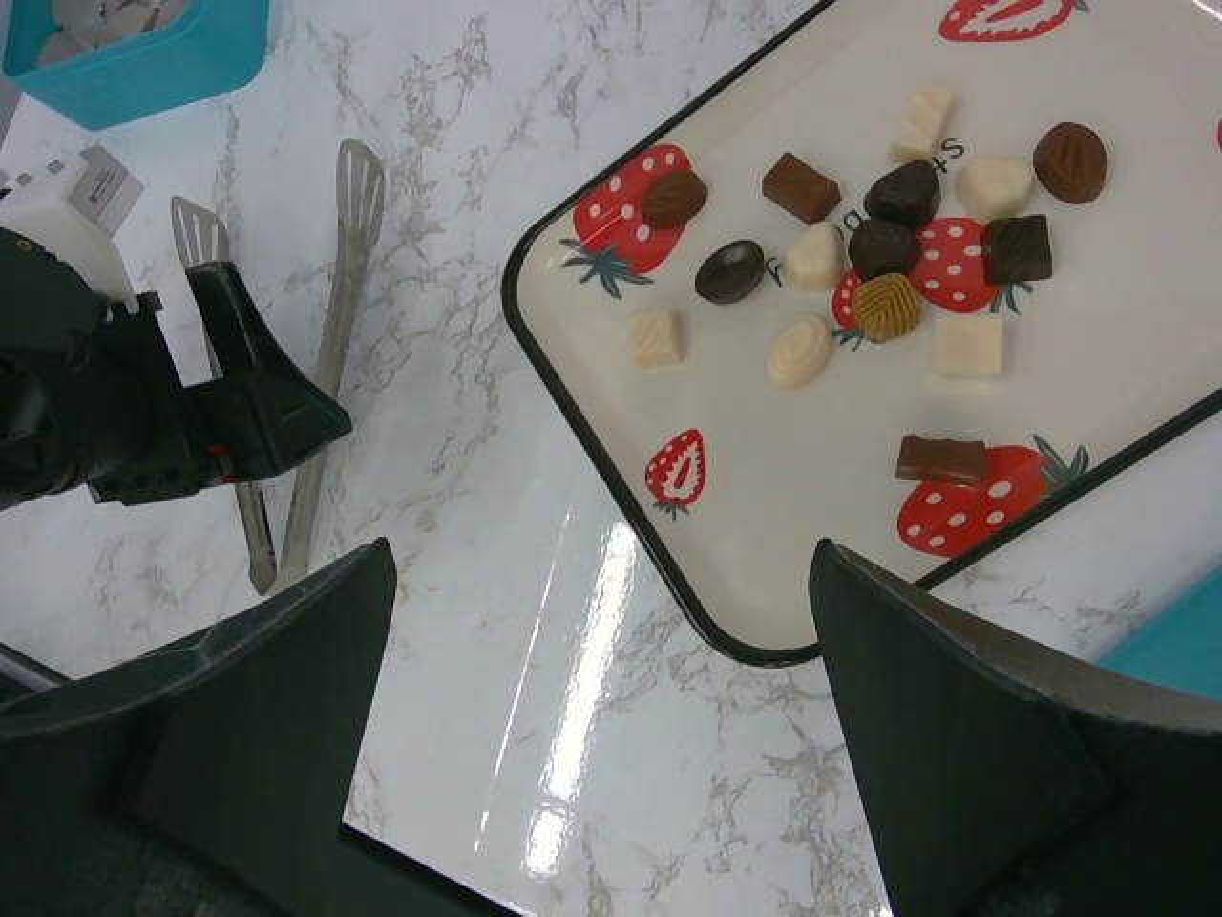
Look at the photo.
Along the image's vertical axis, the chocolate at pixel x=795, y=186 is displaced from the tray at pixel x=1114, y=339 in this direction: up.
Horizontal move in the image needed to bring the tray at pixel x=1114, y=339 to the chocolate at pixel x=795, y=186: left.
